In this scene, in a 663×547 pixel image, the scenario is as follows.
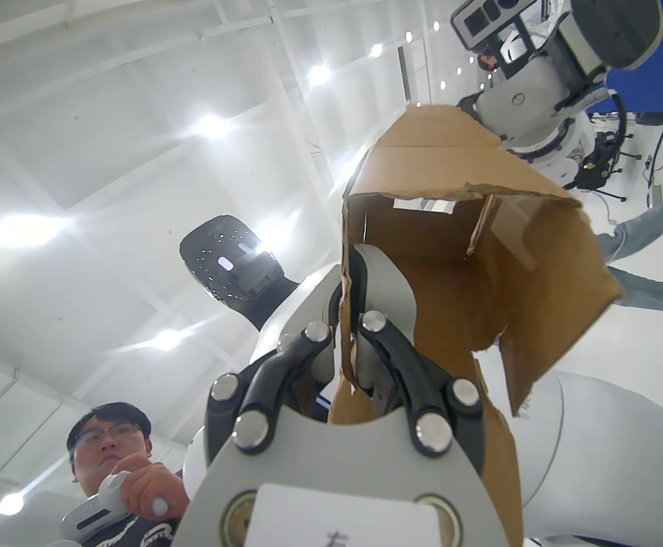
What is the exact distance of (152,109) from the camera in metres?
2.877

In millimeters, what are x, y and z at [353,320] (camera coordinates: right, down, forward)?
(4, 25, 105)

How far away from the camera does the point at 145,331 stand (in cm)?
325.4

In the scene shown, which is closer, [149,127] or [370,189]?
[370,189]

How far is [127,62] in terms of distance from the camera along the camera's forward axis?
2.621 meters

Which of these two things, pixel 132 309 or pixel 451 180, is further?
pixel 132 309

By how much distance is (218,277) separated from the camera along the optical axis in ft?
1.598

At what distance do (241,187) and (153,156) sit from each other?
3.810 feet

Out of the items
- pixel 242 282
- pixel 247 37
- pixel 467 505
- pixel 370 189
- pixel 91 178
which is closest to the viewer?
pixel 467 505

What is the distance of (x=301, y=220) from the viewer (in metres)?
4.271

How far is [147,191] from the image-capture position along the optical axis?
301.9 centimetres

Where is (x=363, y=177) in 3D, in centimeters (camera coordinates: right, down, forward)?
(0.8, -3.4, 10.0)

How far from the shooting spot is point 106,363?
3065mm

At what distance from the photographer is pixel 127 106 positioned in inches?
106.96

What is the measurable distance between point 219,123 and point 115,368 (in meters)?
3.690

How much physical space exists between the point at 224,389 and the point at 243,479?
0.024 m

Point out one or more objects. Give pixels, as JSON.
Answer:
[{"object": "carton", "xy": [466, 289]}]

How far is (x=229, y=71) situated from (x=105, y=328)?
3870 mm
